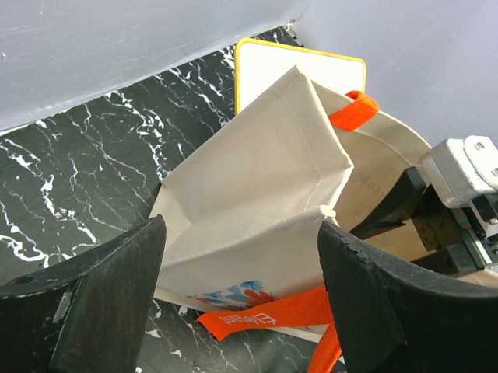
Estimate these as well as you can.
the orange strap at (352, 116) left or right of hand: right
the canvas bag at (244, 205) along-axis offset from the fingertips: 81 millimetres
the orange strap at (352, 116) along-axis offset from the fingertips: 137 millimetres
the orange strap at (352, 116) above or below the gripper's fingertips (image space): above
